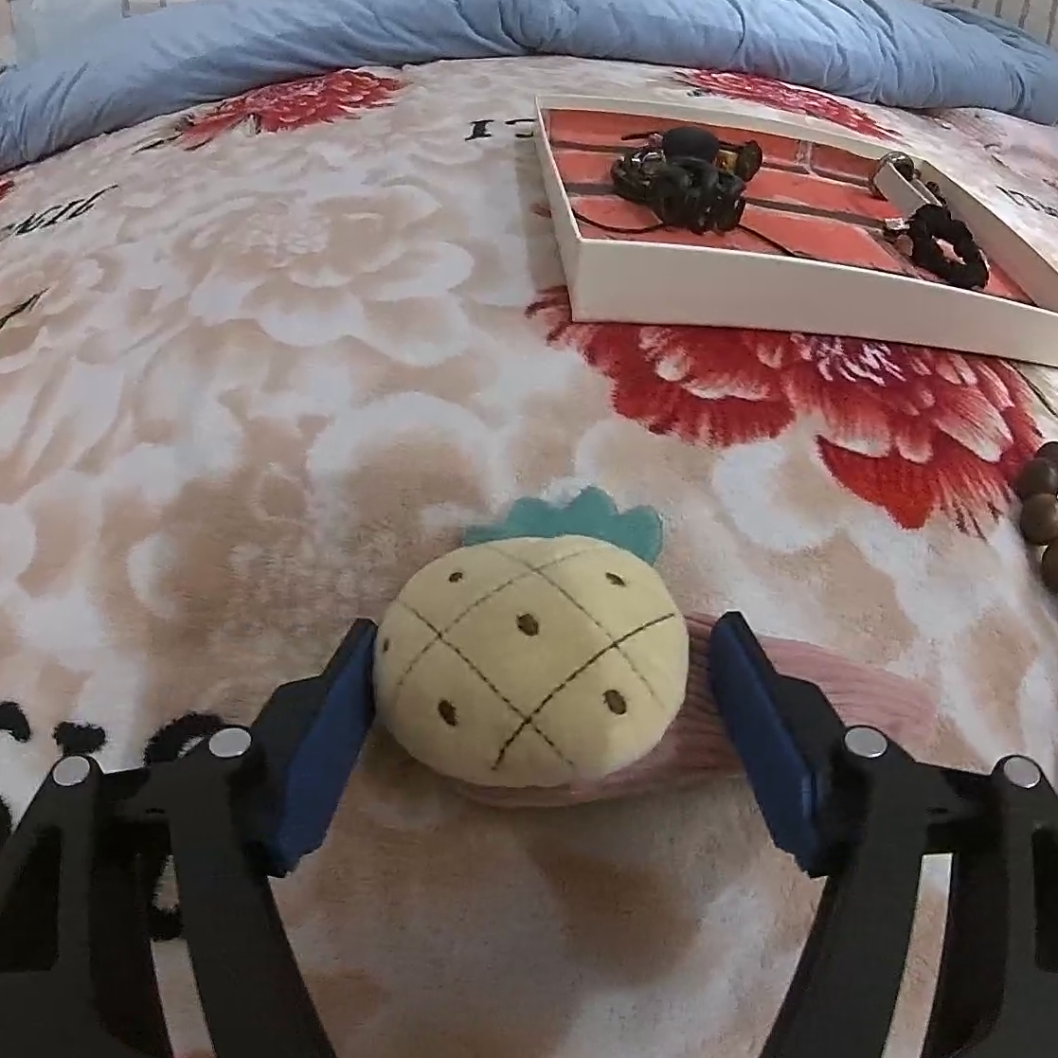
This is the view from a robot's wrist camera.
range the pineapple plush clip located at x=531, y=662 to the blue quilt located at x=847, y=42 - 37.7 inches
the pineapple plush clip physical width - 2.3 inches
